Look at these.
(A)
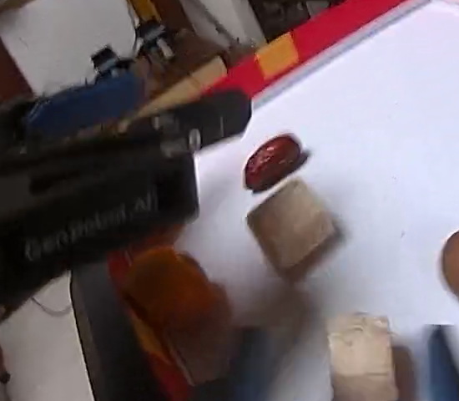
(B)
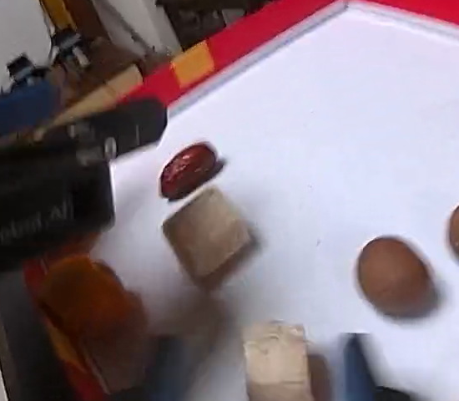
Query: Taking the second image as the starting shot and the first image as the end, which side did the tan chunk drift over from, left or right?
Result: left
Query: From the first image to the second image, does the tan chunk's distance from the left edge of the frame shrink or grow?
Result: shrink
